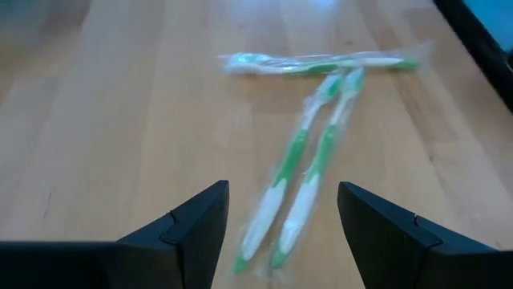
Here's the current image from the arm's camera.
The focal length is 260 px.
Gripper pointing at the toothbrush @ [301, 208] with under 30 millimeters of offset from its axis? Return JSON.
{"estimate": false}
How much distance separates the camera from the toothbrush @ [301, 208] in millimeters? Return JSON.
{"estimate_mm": 188}
